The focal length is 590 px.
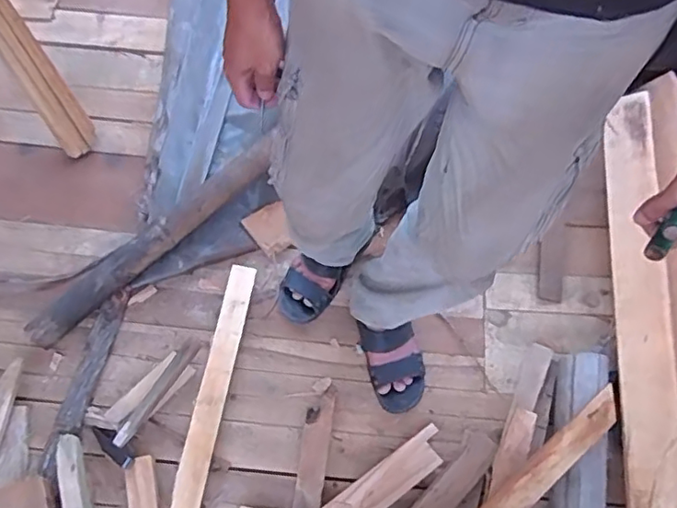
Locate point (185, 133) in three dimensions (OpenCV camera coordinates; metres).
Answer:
(-0.341, -0.257, 1.348)

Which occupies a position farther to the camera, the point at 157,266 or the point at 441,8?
the point at 157,266

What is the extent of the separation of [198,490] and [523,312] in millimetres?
725

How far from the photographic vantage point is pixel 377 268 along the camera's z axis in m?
1.00

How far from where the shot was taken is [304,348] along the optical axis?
45.07 inches

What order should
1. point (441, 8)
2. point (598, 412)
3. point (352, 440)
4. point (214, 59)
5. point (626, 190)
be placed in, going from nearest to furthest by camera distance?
point (441, 8), point (598, 412), point (352, 440), point (626, 190), point (214, 59)

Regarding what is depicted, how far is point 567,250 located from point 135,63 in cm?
108.3

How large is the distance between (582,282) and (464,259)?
0.61 m

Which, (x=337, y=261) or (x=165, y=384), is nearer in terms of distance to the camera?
(x=165, y=384)

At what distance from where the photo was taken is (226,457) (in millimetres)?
1024

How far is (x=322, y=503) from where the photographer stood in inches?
38.34

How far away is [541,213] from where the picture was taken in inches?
27.39

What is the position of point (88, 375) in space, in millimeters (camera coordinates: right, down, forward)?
(-468, 229, 1064)

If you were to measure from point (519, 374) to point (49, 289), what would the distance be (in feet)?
3.11

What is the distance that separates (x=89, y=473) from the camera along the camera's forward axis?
3.228ft

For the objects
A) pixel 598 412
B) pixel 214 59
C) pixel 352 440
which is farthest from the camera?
pixel 214 59

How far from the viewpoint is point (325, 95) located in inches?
23.98

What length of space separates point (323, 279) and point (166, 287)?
31.5cm

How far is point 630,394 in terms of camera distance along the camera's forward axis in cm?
102.3

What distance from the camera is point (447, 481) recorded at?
3.217 ft

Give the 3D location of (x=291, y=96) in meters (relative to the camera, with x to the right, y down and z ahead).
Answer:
(-0.050, -0.157, 0.635)

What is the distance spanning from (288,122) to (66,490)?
684 millimetres
